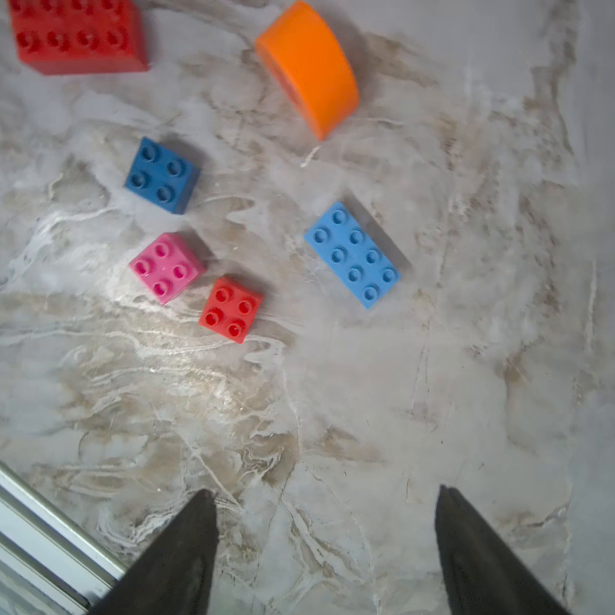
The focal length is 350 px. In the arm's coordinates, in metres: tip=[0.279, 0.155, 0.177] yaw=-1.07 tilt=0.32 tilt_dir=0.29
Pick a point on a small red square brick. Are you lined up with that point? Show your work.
Small red square brick: pixel (231, 305)
Where the gripper would land: (316, 344)
Gap right in the image ≈ -0.057 m
Gap up in the image ≈ 0.030 m
Image right, in the arm's axes = (cos(yaw), sin(yaw)) = (cos(-1.07), sin(-1.07)) = (0.480, -0.877)
Image up, in the arm's axes = (-sin(yaw), cos(yaw)) = (0.877, 0.480)
Move = gap right × image right + gap up × image up = -0.057 × (0.480, -0.877) + 0.030 × (0.877, 0.480) = (-0.001, 0.064) m
Target = tip + move = (0.279, 0.155) + (-0.001, 0.064) = (0.278, 0.219) m
Length of the move = √((-0.001)² + 0.064²) = 0.064 m
Lined up (within 0.02 m)? 0.064 ≥ 0.02, so no
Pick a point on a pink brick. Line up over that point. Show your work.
Pink brick: pixel (166, 266)
Where the gripper would land: (316, 344)
Gap right in the image ≈ -0.097 m
Gap up in the image ≈ 0.054 m
Image right, in the arm's axes = (cos(yaw), sin(yaw)) = (cos(-1.07), sin(-1.07)) = (0.480, -0.877)
Image up, in the arm's axes = (-sin(yaw), cos(yaw)) = (0.877, 0.480)
Move = gap right × image right + gap up × image up = -0.097 × (0.480, -0.877) + 0.054 × (0.877, 0.480) = (0.001, 0.111) m
Target = tip + move = (0.279, 0.155) + (0.001, 0.111) = (0.280, 0.266) m
Length of the move = √(0.001² + 0.111²) = 0.111 m
Lined up before moving (within 0.02 m)? 0.111 ≥ 0.02, so no
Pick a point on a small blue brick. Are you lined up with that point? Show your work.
Small blue brick: pixel (349, 251)
Where the gripper would land: (316, 344)
Gap right in the image ≈ 0.020 m
Gap up in the image ≈ 0.064 m
Image right, in the arm's axes = (cos(yaw), sin(yaw)) = (cos(-1.07), sin(-1.07)) = (0.480, -0.877)
Image up, in the arm's axes = (-sin(yaw), cos(yaw)) = (0.877, 0.480)
Move = gap right × image right + gap up × image up = 0.020 × (0.480, -0.877) + 0.064 × (0.877, 0.480) = (0.066, 0.013) m
Target = tip + move = (0.279, 0.155) + (0.066, 0.013) = (0.345, 0.168) m
Length of the move = √(0.066² + 0.013²) = 0.067 m
Lined up (within 0.02 m)? 0.067 ≥ 0.02, so no
